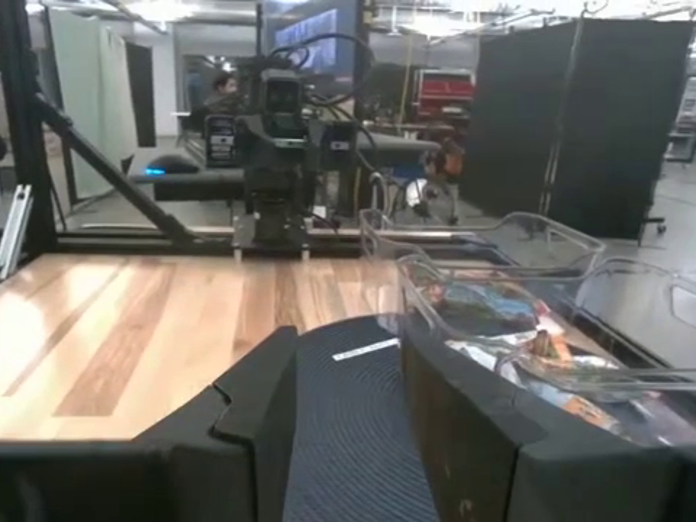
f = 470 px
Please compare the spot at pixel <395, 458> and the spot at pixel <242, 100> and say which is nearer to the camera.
The spot at pixel <395, 458>, I think.
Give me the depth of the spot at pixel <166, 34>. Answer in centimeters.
It's roughly 457.5cm from the lens.
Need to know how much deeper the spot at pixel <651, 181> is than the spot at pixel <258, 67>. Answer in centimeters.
Roughly 334.1cm farther from the camera.
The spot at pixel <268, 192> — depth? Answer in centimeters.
That's 73.3cm.
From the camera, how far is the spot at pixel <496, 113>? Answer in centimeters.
I'd estimate 452.4cm.
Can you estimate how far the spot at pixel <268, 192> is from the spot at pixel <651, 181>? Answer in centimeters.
About 412.3cm apart.
